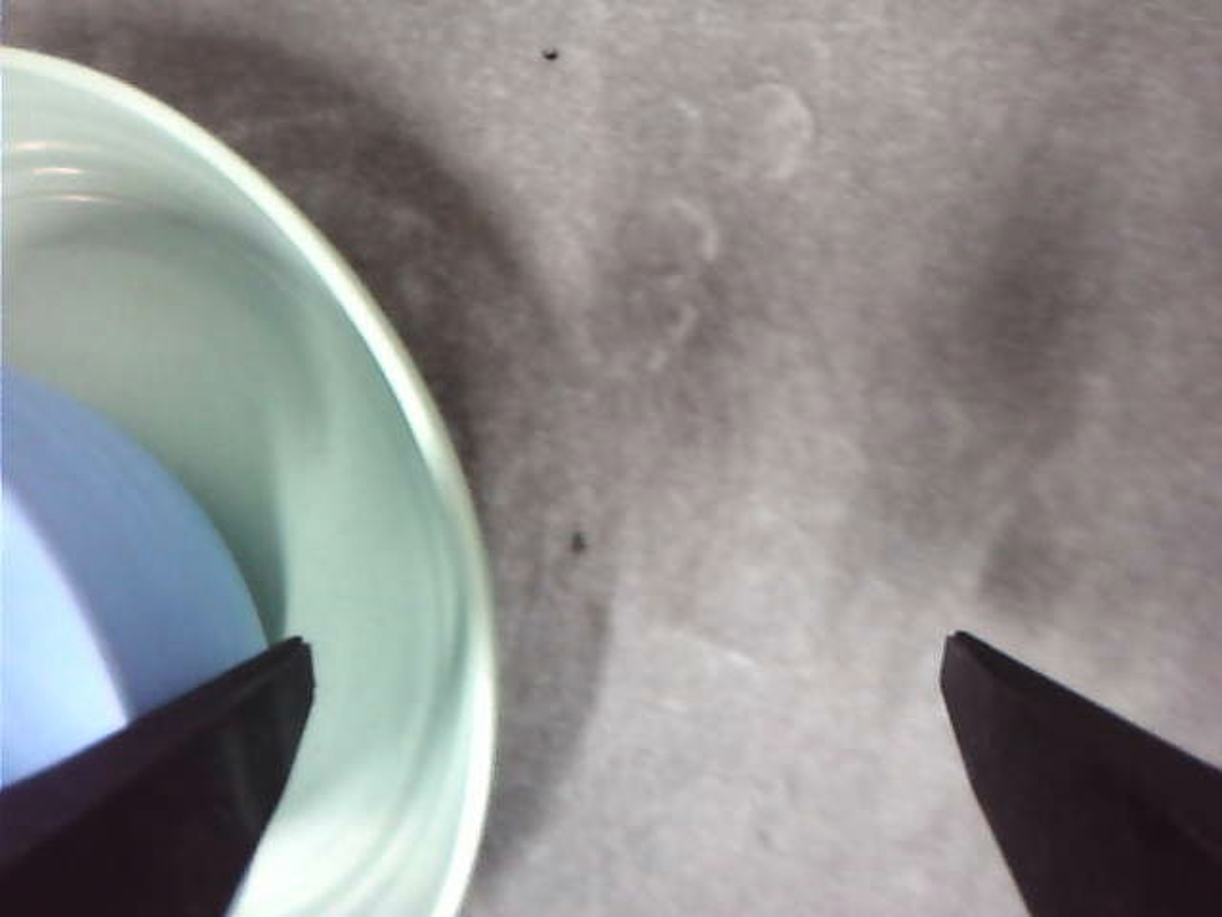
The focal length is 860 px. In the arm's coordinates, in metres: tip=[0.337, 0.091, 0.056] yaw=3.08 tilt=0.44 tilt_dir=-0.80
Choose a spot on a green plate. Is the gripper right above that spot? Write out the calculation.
Green plate: pixel (176, 297)
Where the gripper would land: (687, 610)
Gap right in the image: about -0.104 m
Gap up in the image: about 0.056 m
Image right, in the arm's axes = (cos(yaw), sin(yaw)) = (cos(3.08), sin(3.08)) = (-0.998, 0.062)
Image up, in the arm's axes = (-sin(yaw), cos(yaw)) = (-0.062, -0.998)
Move = gap right * image right + gap up * image up = -0.104 * (-0.998, 0.062) + 0.056 * (-0.062, -0.998) = (0.100, -0.062) m
Goal = tip + move = (0.337, 0.091) + (0.100, -0.062) = (0.437, 0.029) m
Distance to move = sqrt(0.100^2 + (-0.062)^2) = 0.118 m
Lined up (within 0.02 m)? 0.118 >= 0.02, so no
